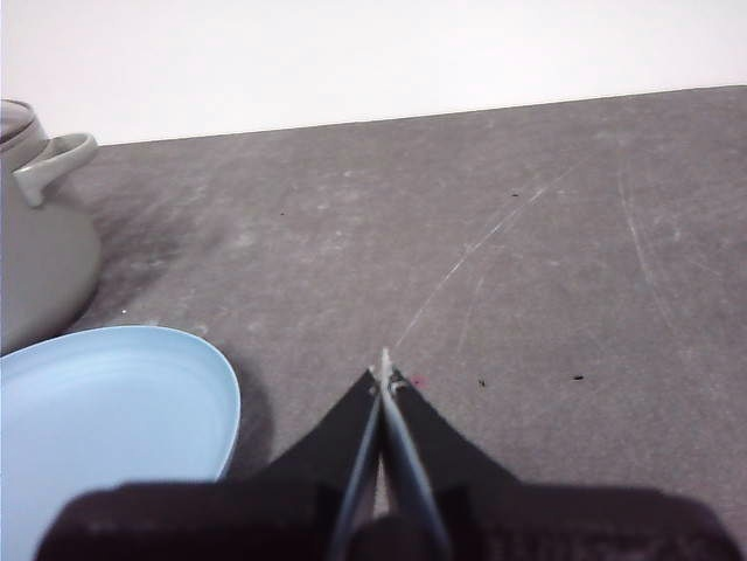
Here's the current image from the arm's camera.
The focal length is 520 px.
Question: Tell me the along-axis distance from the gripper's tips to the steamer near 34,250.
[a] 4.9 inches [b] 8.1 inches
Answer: [b]

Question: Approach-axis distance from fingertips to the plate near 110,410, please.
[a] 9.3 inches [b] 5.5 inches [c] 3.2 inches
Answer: [b]

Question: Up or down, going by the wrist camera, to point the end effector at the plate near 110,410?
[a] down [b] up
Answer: [a]

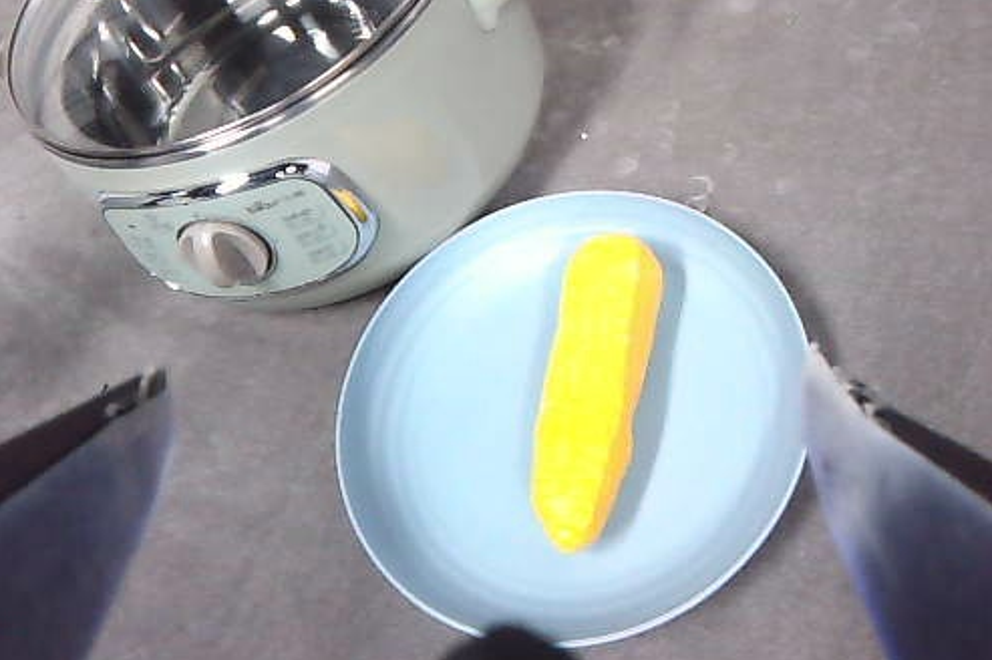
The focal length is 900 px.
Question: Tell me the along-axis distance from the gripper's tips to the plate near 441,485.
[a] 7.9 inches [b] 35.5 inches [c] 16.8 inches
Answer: [a]

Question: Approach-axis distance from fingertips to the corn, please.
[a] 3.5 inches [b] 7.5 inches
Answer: [b]

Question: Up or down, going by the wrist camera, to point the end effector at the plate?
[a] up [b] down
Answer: [b]

